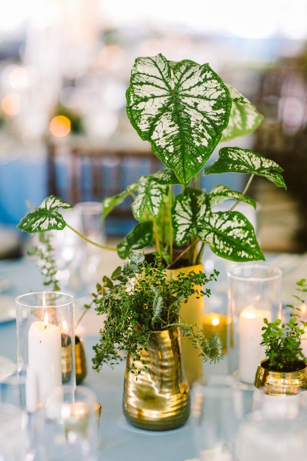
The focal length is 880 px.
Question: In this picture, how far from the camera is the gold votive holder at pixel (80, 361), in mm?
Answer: 1255 mm

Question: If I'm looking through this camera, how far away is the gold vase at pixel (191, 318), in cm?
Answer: 122.1 cm

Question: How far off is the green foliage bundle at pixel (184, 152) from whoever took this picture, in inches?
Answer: 41.4 in

